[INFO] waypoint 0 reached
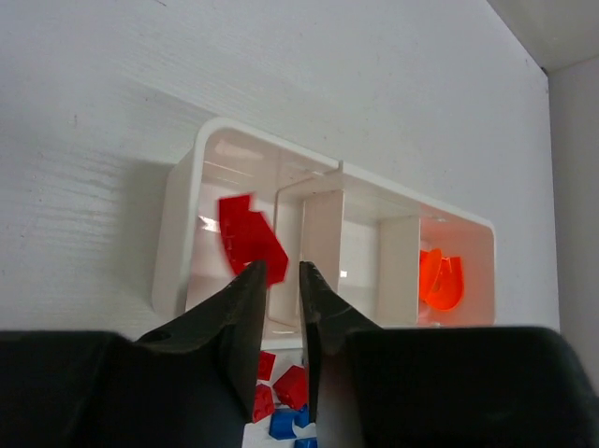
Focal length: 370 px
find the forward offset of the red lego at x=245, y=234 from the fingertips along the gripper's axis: 22 mm more.
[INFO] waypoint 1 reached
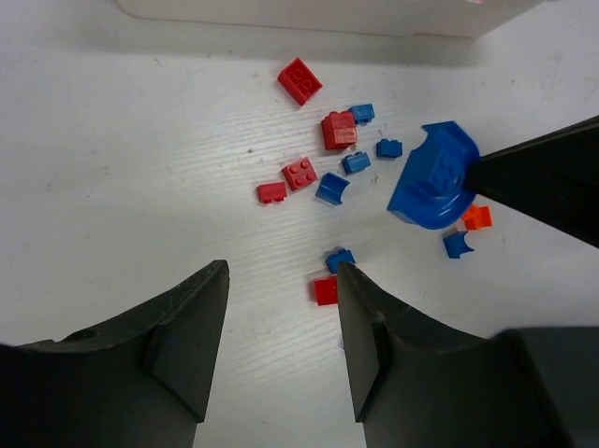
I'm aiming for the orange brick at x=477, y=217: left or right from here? Right, as far as I can tell.
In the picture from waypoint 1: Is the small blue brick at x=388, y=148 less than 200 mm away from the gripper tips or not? yes
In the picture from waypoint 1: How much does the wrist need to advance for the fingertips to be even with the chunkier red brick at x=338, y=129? About 111 mm along the axis.
